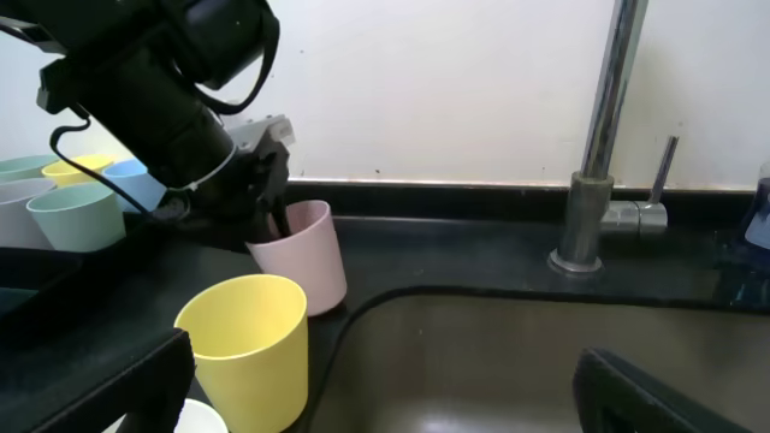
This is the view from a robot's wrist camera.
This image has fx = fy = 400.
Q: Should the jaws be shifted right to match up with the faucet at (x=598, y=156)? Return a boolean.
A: true
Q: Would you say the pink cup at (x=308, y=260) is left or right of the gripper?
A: Easy: left.
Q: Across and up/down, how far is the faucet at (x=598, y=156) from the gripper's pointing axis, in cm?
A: Move 18.8 cm right and 4.3 cm down.
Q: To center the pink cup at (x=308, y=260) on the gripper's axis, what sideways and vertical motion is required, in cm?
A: Move 6.2 cm left and 10.1 cm down.
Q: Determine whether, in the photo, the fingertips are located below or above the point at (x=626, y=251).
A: The fingertips appear below the point at (x=626, y=251) in the photo.
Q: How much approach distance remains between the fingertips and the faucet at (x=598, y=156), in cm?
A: Something like 26.7 cm.
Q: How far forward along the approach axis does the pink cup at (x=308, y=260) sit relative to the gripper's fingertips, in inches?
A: It's 7.2 in.
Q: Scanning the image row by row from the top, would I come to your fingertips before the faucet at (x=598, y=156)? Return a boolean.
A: False.
